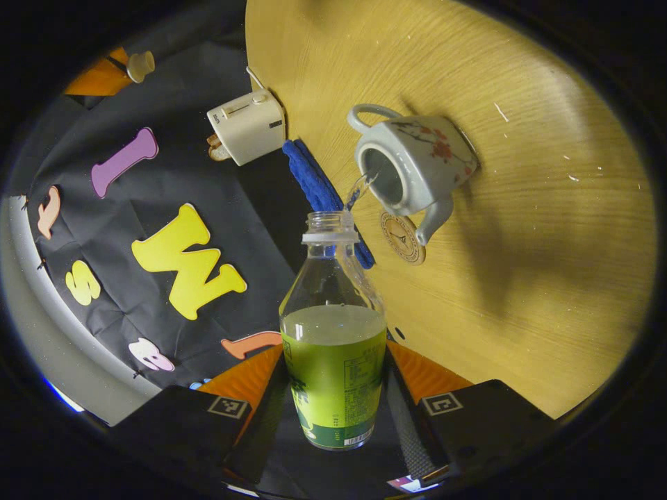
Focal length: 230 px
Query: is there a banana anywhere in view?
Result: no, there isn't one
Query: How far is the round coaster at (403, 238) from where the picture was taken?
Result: 0.377 metres.
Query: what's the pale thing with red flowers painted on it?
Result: a teapot
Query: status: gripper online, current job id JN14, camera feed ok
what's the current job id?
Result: JN14
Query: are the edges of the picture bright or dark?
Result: they're dark, with a black rounded border around the fisheye view.
